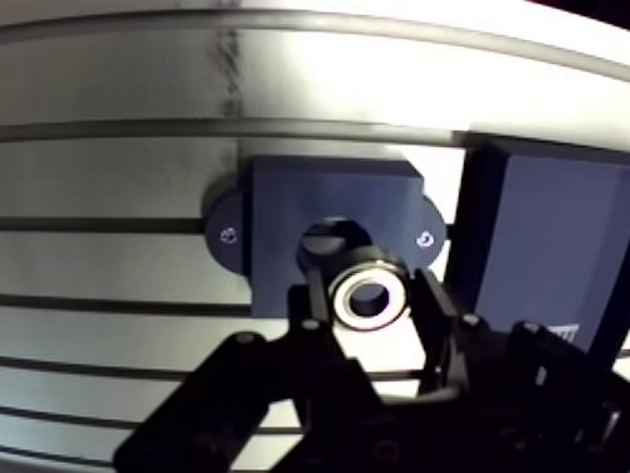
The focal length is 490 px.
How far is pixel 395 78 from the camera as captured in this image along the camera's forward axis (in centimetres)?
21.0

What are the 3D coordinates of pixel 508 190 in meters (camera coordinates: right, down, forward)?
(0.100, -0.024, 0.235)

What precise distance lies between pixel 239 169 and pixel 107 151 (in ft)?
0.210

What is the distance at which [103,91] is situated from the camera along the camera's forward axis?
0.647 feet

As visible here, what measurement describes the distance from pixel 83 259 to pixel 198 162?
0.083 m

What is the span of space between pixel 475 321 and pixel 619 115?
0.590 feet

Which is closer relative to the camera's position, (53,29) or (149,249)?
(53,29)

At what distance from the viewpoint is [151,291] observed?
24.6 cm

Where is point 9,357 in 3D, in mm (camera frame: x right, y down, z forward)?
(-196, 79, 259)

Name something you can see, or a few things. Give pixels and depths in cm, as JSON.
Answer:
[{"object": "bearing", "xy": [369, 298], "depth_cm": 18.4}, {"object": "dark housing", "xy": [283, 214], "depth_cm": 20.8}]

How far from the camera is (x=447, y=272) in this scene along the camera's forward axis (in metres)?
0.258

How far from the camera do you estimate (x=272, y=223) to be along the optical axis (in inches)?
8.22

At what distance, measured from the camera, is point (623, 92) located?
22.2cm

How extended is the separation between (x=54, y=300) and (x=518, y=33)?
0.938 ft

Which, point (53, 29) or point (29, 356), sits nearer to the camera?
point (53, 29)

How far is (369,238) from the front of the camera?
21.7cm

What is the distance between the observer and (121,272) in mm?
239

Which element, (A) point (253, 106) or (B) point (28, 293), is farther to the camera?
(B) point (28, 293)
